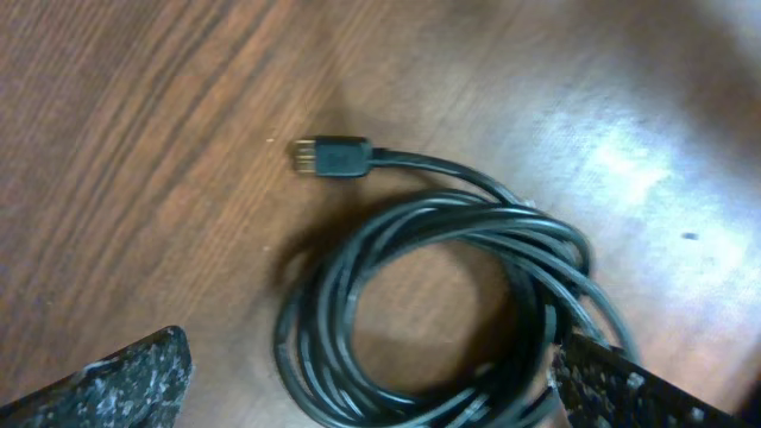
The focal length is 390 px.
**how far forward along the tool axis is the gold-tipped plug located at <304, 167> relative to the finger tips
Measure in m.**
~0.075 meters

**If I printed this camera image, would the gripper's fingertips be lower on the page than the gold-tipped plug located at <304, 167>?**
yes

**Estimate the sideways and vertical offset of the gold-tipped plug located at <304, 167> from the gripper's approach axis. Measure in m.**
left 0.029 meters and up 0.022 meters

